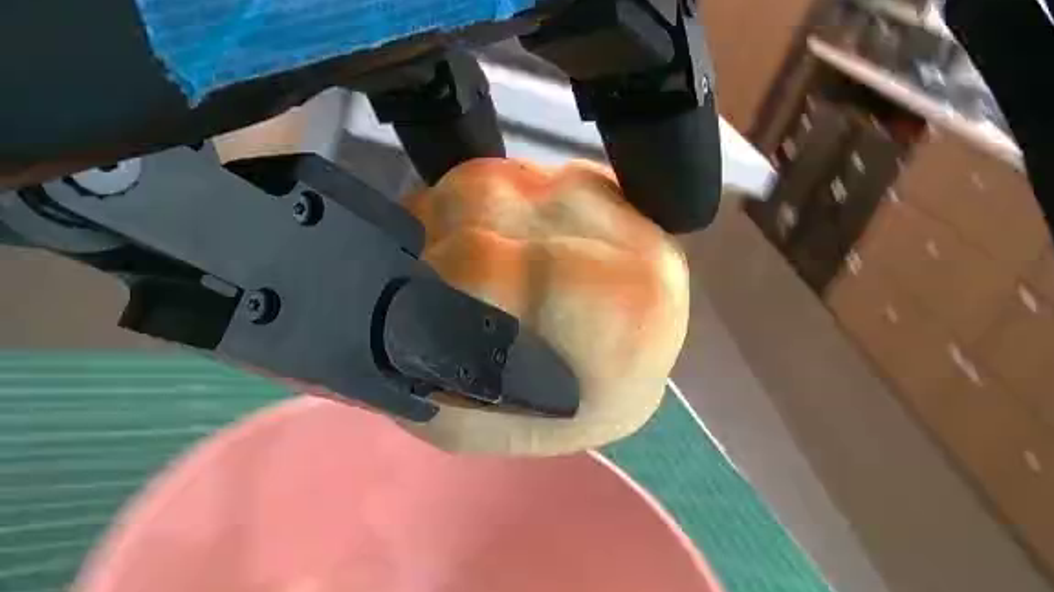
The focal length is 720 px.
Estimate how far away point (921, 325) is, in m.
2.335
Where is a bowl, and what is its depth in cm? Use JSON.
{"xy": [312, 504], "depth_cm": 26.0}
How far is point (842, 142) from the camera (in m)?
2.954
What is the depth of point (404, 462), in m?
0.280
